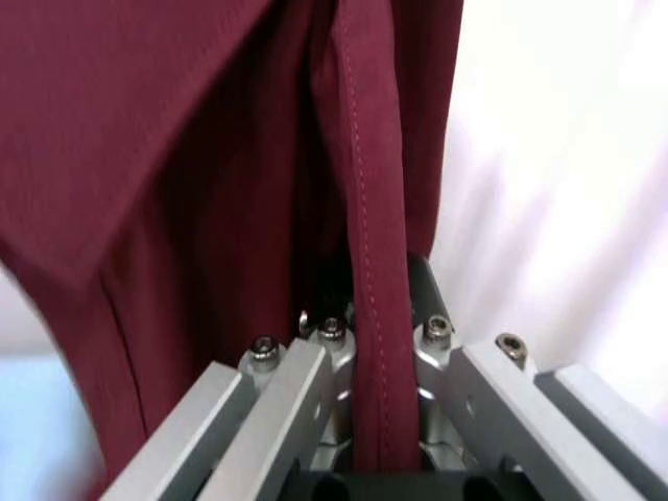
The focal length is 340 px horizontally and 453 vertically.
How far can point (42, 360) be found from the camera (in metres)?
0.505

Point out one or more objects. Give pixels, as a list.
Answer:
- dark red garment (188, 157)
